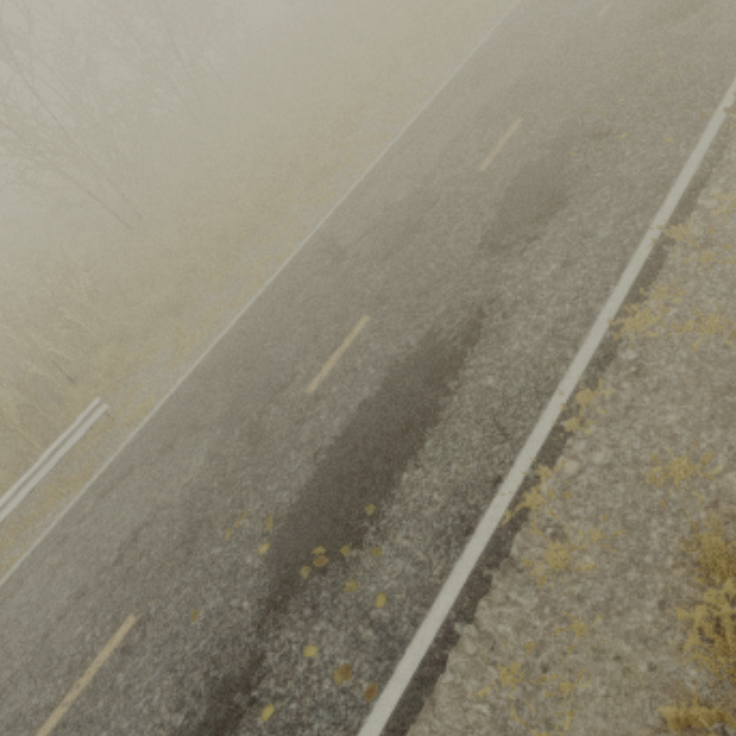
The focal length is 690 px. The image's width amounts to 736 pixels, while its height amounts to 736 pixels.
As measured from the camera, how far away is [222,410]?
1097 cm

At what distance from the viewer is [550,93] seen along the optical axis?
1246 centimetres

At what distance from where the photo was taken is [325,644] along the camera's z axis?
719 cm

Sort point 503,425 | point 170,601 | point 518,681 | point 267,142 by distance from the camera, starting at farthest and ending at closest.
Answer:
1. point 267,142
2. point 170,601
3. point 503,425
4. point 518,681

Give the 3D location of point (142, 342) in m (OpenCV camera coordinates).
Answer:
(-5.06, -0.64, 15.16)

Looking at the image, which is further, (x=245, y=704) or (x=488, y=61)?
(x=488, y=61)

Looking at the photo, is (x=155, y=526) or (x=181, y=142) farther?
(x=181, y=142)

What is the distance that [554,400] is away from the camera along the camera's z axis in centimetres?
777

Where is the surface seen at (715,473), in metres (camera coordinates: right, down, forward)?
(3.06, 0.87, 6.50)

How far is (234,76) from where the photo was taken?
31408 mm

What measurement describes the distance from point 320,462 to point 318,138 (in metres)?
13.0

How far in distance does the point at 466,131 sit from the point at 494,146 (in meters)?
1.32

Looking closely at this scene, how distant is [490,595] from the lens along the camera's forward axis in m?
6.83

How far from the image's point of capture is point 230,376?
38.1 feet

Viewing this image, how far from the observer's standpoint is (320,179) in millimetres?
16214

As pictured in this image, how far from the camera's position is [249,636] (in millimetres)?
7697

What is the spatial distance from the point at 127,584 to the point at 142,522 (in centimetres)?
99

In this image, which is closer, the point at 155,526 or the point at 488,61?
the point at 155,526

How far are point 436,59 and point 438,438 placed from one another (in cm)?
1321

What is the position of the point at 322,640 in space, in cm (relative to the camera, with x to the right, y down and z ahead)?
(-47, 261, 723)

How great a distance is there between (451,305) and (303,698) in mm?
5116

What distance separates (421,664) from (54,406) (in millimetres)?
11084

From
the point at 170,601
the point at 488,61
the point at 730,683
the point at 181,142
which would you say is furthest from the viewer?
the point at 181,142
